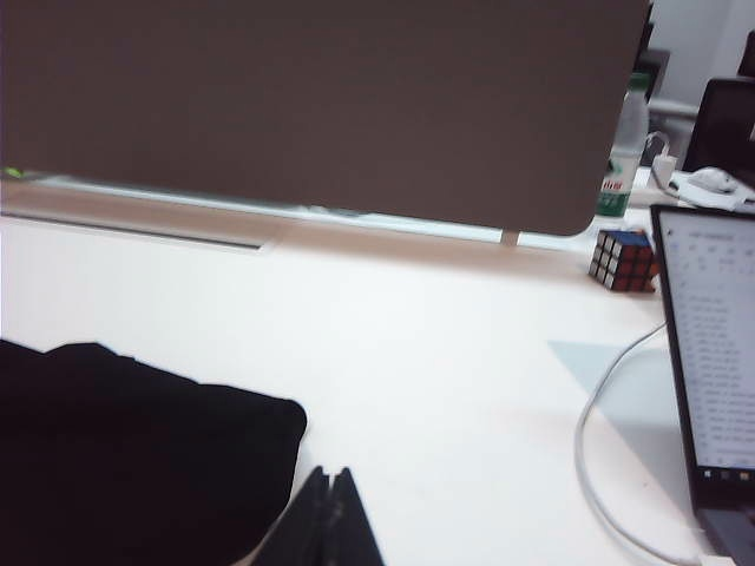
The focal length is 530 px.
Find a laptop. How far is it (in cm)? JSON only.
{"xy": [703, 244], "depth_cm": 40.4}
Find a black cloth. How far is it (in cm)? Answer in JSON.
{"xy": [135, 465], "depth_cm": 31.3}
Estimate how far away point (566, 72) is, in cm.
66.8
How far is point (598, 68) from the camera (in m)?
0.667
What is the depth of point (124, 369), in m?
0.386
